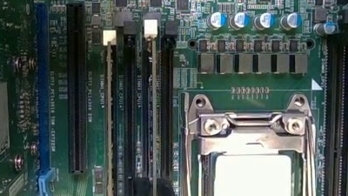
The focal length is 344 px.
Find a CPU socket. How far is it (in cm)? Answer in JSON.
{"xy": [250, 177], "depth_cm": 18.6}
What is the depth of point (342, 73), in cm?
18.9
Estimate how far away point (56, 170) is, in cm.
19.0
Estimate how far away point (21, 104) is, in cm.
14.9
